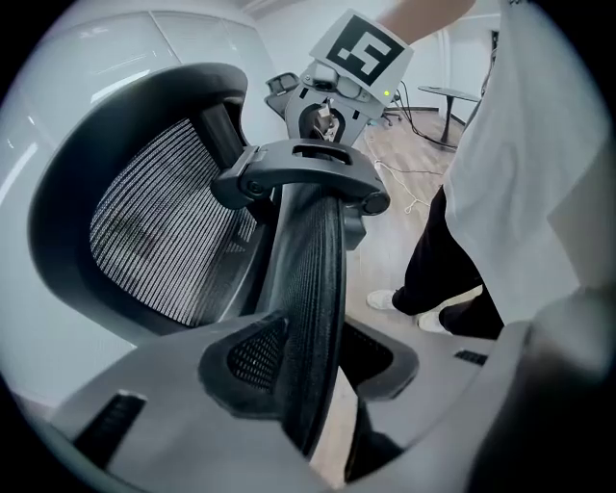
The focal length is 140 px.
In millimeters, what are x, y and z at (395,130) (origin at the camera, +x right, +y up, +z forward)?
(1253, 1667, 1609)

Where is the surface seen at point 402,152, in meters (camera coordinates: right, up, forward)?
(1.061, 1.044, 1.316)

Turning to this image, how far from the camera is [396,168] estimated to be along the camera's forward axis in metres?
1.22

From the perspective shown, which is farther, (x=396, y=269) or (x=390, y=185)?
(x=390, y=185)

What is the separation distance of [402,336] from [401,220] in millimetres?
775

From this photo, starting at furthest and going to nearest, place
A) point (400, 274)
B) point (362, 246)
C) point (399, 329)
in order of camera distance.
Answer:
point (362, 246) → point (400, 274) → point (399, 329)

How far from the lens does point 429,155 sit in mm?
1182

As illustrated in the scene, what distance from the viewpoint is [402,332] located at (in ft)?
2.07

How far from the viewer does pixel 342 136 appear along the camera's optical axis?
160 mm

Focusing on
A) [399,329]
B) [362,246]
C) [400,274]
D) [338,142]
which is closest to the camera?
[338,142]

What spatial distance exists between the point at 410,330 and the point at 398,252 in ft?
1.56

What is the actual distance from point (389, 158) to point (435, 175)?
0.52 metres

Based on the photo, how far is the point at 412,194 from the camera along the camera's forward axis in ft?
3.36

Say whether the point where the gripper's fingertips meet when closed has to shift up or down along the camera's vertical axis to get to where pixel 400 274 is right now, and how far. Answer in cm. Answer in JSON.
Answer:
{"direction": "down", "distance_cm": 13.1}

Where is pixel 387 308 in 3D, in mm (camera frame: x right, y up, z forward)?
(444, -365, 727)

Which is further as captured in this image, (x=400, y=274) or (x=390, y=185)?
(x=390, y=185)

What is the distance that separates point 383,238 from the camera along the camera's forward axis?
938 mm

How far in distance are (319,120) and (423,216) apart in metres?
1.33

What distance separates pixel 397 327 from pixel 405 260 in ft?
1.34

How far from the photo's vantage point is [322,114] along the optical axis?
3.971ft

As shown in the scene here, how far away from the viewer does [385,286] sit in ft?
2.59

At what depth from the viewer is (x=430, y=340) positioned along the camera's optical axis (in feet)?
1.80

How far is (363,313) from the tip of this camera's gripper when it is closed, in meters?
0.80

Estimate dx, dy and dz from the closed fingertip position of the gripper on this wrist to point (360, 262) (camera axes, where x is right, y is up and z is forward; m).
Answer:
(0.327, -0.064, 0.804)

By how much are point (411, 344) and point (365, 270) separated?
0.51 metres

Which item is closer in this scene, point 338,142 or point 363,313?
point 338,142
